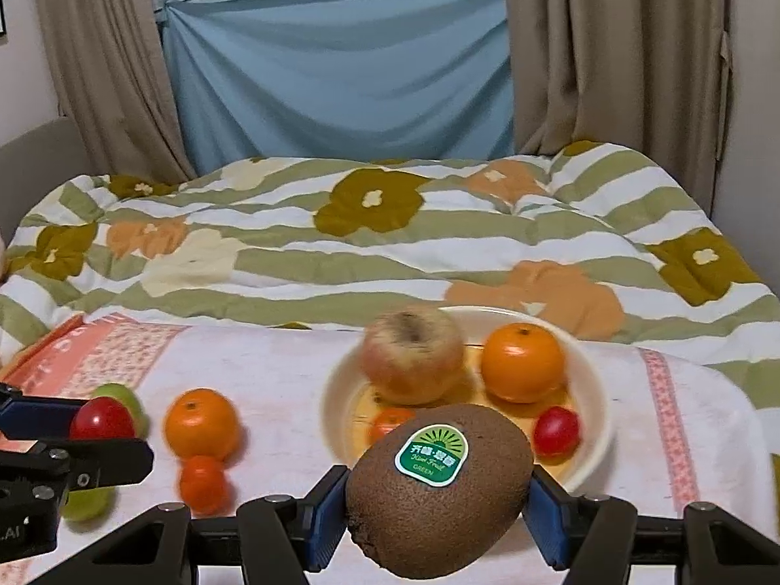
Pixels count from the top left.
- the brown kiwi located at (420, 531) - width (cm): 5.4
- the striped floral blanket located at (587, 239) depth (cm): 83.5
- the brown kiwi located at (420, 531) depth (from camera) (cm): 11.4
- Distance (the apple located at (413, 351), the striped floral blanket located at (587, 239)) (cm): 63.5
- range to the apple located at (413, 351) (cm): 31.5
